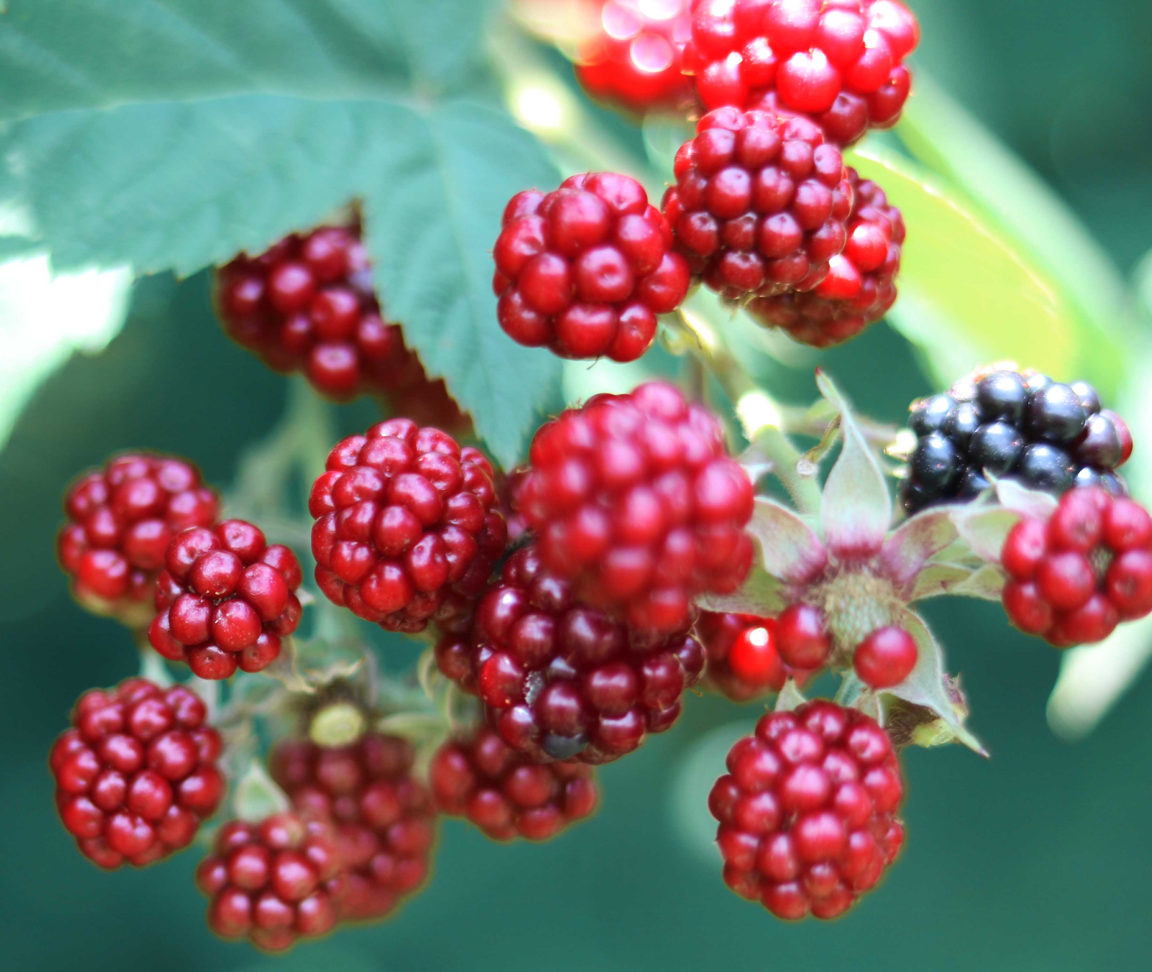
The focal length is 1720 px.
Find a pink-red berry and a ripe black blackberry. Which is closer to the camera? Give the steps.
Pink-red berry: at (641, 504), depth ≈ 11.5 cm
Ripe black blackberry: at (1011, 437), depth ≈ 14.4 cm
Depths: 11.5 < 14.4
Answer: pink-red berry
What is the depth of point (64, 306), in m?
0.171
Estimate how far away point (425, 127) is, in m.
0.185
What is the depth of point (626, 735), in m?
0.135
